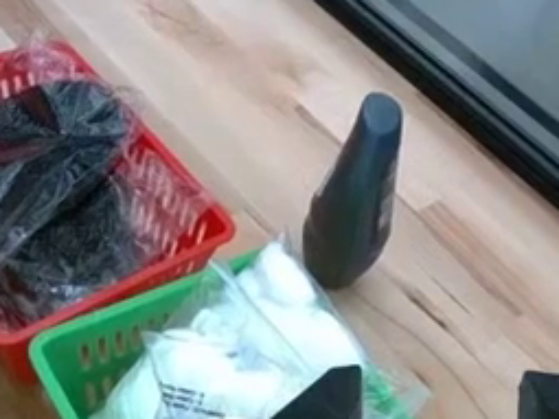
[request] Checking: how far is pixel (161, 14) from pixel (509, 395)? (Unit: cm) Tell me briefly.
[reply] Around 35.5 cm.
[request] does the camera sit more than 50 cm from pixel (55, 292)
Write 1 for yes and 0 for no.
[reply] 0
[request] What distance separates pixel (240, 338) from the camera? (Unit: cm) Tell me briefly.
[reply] Approximately 26.0 cm.
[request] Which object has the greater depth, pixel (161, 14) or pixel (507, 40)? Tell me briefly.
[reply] Pixel (507, 40).
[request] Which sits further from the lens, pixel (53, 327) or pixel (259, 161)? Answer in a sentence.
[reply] The more distant is pixel (259, 161).
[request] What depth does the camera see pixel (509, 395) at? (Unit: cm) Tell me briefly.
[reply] Roughly 36.3 cm from the viewpoint.
